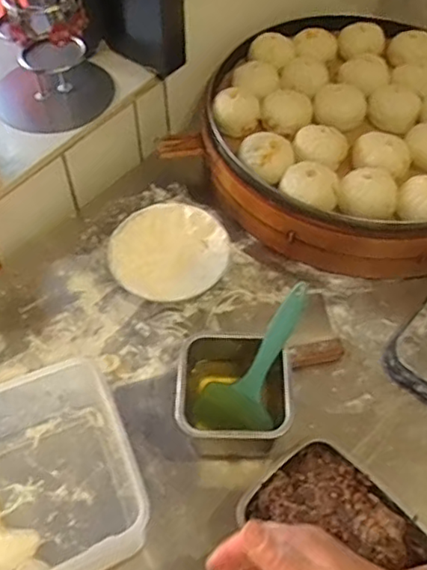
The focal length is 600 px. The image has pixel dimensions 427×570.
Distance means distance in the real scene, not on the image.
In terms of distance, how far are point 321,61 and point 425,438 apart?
622mm

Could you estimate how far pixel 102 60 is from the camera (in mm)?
946

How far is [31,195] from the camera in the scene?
2.925 ft

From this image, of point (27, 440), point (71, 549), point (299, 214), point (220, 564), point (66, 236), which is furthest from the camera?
point (66, 236)

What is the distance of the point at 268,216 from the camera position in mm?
804

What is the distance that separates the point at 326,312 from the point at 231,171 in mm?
234

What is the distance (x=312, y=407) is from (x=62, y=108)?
57.4cm

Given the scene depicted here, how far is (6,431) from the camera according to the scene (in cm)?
69.5

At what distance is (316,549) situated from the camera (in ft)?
1.416

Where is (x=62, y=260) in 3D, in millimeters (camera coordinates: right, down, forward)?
(-210, -35, 840)

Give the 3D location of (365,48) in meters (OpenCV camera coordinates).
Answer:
(0.258, -0.401, 0.979)

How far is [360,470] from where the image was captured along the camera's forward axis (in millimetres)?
610

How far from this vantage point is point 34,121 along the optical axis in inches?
35.51

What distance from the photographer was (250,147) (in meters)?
0.824

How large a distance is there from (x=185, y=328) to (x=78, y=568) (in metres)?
0.305

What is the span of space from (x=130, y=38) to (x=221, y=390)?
580 mm

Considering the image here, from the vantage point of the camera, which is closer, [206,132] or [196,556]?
[196,556]

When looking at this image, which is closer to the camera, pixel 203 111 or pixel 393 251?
pixel 393 251

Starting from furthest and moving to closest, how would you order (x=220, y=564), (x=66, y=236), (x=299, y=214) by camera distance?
1. (x=66, y=236)
2. (x=299, y=214)
3. (x=220, y=564)

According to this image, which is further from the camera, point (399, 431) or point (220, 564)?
point (399, 431)

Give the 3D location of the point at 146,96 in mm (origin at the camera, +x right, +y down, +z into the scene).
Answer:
(-106, -298, 933)

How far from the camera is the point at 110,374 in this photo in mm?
735

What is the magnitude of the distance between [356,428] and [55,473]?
0.341m
